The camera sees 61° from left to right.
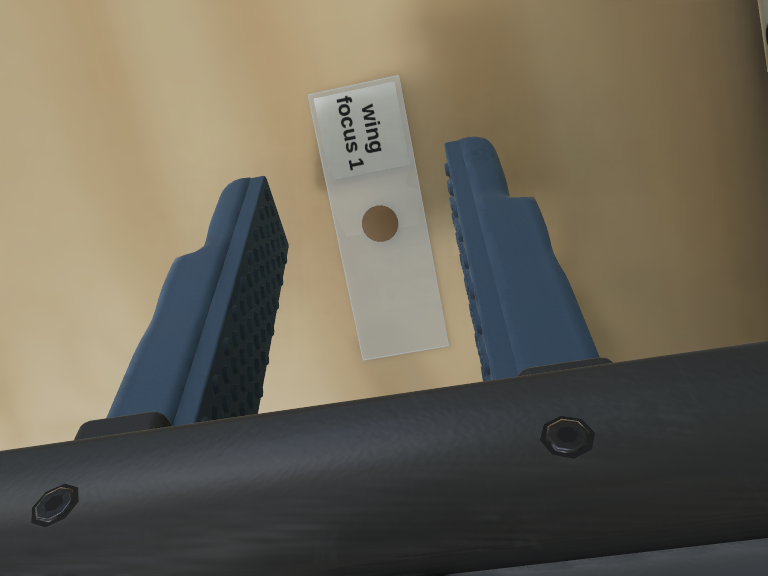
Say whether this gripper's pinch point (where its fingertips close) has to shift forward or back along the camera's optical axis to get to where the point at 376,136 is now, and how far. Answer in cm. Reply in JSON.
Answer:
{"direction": "forward", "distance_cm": 2.3}

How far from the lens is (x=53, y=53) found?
0.18m

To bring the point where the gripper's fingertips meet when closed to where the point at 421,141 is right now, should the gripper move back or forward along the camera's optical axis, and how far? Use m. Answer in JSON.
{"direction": "forward", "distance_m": 0.023}

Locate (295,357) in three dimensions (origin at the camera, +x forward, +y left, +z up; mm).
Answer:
(188, 26, -20)

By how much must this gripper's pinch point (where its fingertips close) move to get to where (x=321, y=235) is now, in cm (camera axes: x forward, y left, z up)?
(3.0, 1.2, -0.7)

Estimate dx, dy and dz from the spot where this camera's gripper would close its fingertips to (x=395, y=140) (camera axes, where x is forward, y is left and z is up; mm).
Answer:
(22, -8, 18)

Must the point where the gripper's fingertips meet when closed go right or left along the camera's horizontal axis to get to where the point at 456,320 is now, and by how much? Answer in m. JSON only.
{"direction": "right", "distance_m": 0.025}

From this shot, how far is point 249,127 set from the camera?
17.7 centimetres

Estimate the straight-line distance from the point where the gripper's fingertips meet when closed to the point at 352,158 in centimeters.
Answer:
2.8

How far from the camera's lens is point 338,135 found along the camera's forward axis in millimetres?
174

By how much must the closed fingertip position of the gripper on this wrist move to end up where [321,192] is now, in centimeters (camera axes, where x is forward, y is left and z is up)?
(2.7, 1.2, 0.5)

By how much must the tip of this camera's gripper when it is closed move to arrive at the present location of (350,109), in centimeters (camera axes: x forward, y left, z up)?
(2.2, 0.4, 2.6)

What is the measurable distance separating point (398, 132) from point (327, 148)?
2.0cm

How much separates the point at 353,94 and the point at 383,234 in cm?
3.8

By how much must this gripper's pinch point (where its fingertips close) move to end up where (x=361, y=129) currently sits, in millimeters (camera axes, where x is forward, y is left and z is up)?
(23, 1, 21)

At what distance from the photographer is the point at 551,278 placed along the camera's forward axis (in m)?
0.10

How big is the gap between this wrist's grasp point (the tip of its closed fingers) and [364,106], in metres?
0.03

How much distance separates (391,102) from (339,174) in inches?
0.92

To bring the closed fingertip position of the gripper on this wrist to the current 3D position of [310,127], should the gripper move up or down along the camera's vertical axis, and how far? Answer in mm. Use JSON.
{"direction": "up", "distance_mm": 22}

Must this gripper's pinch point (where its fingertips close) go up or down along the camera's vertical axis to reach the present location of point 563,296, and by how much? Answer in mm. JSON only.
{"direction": "down", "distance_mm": 23}
